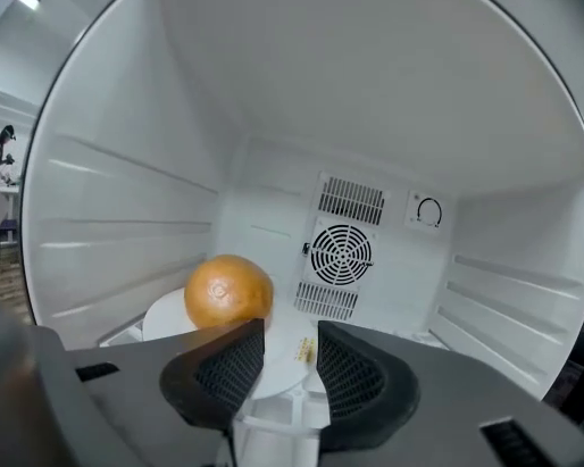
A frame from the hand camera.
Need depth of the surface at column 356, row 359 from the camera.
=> 65 millimeters
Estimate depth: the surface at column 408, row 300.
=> 224 millimeters
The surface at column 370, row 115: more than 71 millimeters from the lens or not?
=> yes
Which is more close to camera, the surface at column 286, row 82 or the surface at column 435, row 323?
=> the surface at column 286, row 82
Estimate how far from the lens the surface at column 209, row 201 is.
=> 203 millimeters
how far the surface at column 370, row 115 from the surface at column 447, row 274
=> 250 millimeters
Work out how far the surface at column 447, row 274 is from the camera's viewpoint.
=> 207 millimeters
